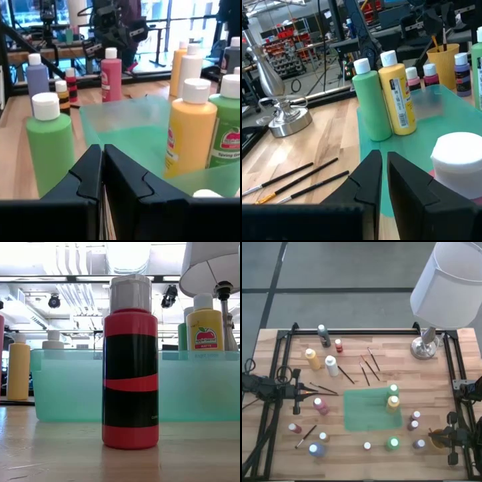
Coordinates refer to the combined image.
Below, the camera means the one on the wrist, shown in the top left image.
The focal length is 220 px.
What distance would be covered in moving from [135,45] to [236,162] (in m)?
0.44

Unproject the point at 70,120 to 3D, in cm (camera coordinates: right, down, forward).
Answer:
(-5.6, 0.0, 23.6)

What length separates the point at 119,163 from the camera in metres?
0.08

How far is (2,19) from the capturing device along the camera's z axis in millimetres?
595

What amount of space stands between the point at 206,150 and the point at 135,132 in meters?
0.22

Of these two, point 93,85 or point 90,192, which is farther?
point 93,85

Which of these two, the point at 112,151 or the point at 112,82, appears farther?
the point at 112,82

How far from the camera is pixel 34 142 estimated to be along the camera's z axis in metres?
0.22

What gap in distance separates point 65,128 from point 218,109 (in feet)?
0.59

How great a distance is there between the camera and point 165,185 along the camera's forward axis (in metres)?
0.07

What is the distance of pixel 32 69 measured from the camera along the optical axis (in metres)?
0.47

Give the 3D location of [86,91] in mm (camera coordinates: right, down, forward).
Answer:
(-117, -101, 747)

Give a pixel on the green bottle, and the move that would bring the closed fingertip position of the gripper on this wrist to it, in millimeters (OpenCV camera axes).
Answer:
[50,144], offset (-65, 8, 107)

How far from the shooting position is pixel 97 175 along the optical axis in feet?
0.23

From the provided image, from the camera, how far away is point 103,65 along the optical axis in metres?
0.53

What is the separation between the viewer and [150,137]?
0.47 m

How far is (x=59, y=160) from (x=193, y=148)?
0.503 ft

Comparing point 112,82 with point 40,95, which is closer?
point 40,95
